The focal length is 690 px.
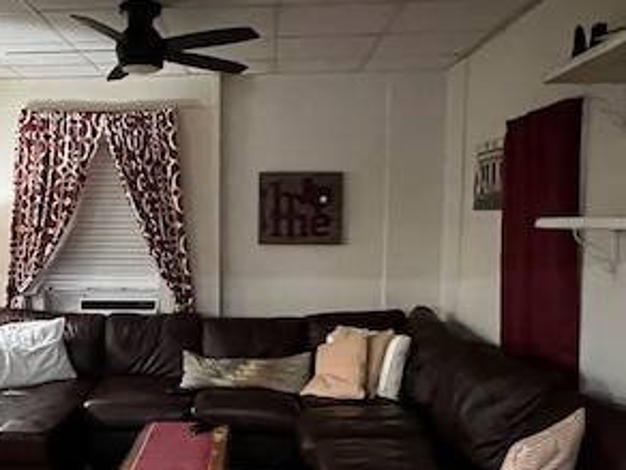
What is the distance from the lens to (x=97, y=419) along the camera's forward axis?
371 centimetres

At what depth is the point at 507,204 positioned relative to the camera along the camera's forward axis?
3737 millimetres

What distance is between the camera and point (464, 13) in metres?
3.71

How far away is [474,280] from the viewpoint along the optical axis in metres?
4.46

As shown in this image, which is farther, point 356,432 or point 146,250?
point 146,250

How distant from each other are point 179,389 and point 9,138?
2334 mm

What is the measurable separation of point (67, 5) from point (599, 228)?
250 cm

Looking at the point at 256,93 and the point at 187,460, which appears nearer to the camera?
the point at 187,460

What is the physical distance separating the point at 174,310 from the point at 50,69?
1.87 m

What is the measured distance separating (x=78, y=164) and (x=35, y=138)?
37 cm

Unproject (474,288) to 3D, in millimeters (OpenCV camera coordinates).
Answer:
(961, 343, 4456)

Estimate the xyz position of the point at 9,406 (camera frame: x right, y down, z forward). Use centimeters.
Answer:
(-166, 94, 352)

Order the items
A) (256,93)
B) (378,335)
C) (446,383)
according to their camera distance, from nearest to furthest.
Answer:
(446,383)
(378,335)
(256,93)

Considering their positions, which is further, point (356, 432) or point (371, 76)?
point (371, 76)

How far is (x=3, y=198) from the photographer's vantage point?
4.91m

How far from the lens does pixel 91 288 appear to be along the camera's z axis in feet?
16.3

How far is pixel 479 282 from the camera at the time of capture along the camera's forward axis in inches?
173

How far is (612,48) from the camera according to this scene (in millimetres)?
2304

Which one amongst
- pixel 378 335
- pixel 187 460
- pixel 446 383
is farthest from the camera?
pixel 378 335

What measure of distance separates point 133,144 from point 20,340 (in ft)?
5.27

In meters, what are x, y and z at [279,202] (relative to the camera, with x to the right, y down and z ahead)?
(-0.26, -0.22, 5.06)

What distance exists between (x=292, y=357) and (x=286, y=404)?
509mm

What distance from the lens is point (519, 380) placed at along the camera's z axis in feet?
9.79
